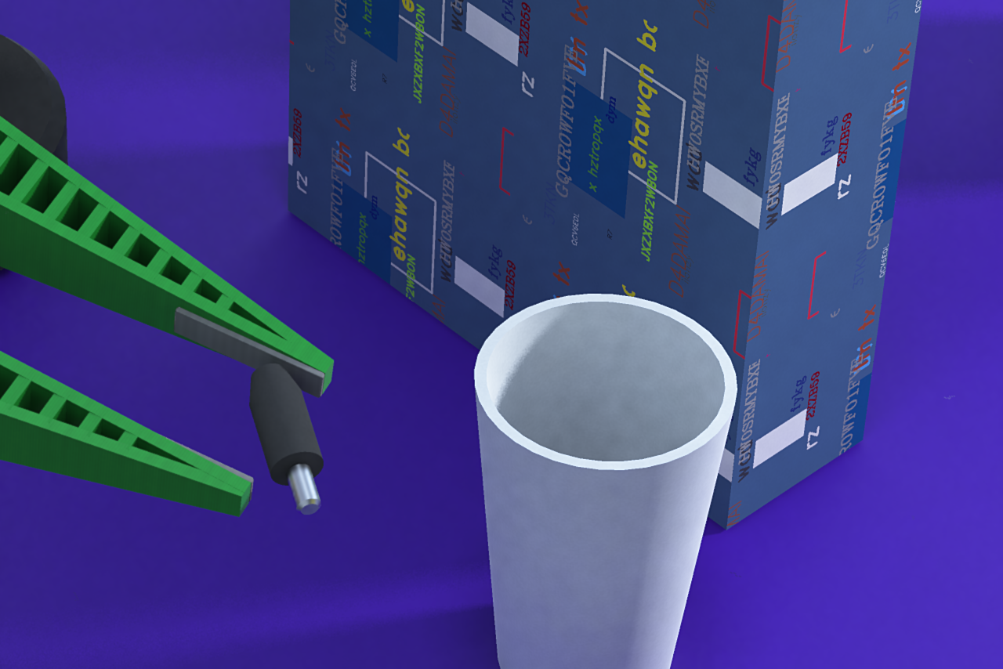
**How far back from the lens is the cup located at (591, 522)? Roughly is fine.**
1028 millimeters

**Find the distance between the point at (849, 352) and the camera. Roughly is fine.**
1136 millimeters

**Is the point at (709, 280) nearer to the camera than the point at (30, 157), or the other way round?**
the point at (30, 157)

